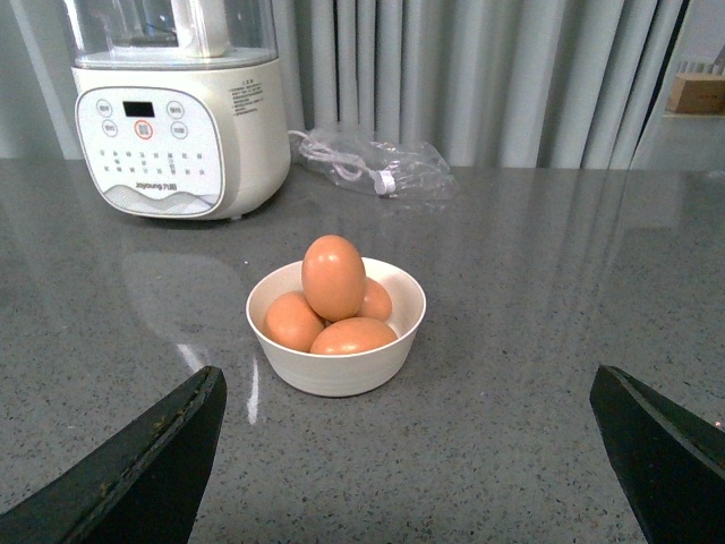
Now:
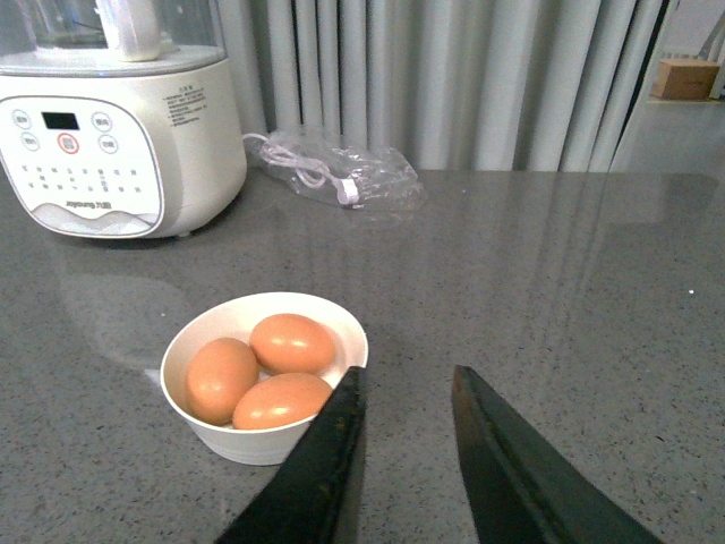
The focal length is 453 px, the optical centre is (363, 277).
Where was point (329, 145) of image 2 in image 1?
[365, 140]
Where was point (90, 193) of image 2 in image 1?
[158, 175]
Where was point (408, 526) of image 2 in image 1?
[466, 444]
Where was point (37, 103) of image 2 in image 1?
[120, 93]
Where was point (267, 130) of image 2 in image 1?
[306, 128]
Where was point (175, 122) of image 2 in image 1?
[237, 112]
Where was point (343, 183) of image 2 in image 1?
[381, 173]
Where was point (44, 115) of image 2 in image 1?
[125, 103]
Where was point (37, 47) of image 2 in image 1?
[115, 46]
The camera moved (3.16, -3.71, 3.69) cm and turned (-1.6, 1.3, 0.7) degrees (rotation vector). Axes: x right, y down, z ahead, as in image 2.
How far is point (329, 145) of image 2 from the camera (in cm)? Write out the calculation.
Match in image 1: (365, 140)
Lens distortion: small
Corrected for the turn = (365, 140) rotated by (1.6, -1.3, -0.7) degrees = (353, 126)
Shift in x = 353 - 329 = 24 px
Pixels from centre = 353 - 363 = -10 px
Depth = (focal length * move right - pixels from centre * move ahead) / shift = (453 * 3.16 - (-10) * 3.69) / 24 = (1431.48 - (-36.9)) / 24 = 1468.38 / 24 = 61.2 cm
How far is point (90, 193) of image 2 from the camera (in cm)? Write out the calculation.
Match in image 1: (158, 175)
Lens distortion: small
Corrected for the turn = (158, 175) rotated by (1.6, -1.3, -0.7) degrees = (143, 163)
Shift in x = 143 - 90 = 53 px
Pixels from centre = 143 - 363 = -220 px
Depth = (focal length * move right - pixels from centre * move ahead) / shift = (453 * 3.16 - (-220) * 3.69) / 53 = (1431.48 - (-811.8)) / 53 = 2243.28 / 53 = 42.3 cm
